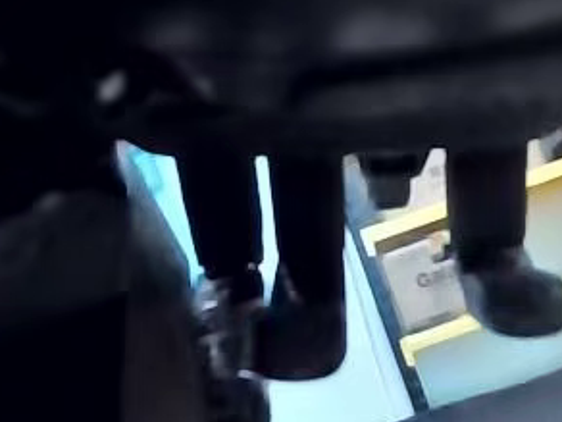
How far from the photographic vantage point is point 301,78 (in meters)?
0.057

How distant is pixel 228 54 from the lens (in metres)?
0.055

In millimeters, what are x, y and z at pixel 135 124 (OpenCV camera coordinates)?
(-15, -9, 62)

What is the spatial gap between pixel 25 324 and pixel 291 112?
0.037m

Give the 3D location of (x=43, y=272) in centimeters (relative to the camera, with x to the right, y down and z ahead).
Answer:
(-2.7, 0.7, 6.5)

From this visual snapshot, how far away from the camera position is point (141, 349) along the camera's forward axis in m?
0.075

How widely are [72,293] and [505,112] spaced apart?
0.174 ft

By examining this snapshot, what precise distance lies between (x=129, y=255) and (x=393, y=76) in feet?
0.128

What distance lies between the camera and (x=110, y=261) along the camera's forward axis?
0.234ft

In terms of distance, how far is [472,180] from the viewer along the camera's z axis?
0.113 meters

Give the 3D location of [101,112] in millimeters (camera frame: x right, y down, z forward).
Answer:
(-18, -10, 61)

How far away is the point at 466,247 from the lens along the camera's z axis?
0.402ft

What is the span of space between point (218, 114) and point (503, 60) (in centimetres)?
2.8

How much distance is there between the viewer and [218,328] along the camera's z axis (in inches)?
4.24

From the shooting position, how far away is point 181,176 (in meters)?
0.115

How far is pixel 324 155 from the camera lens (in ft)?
0.225
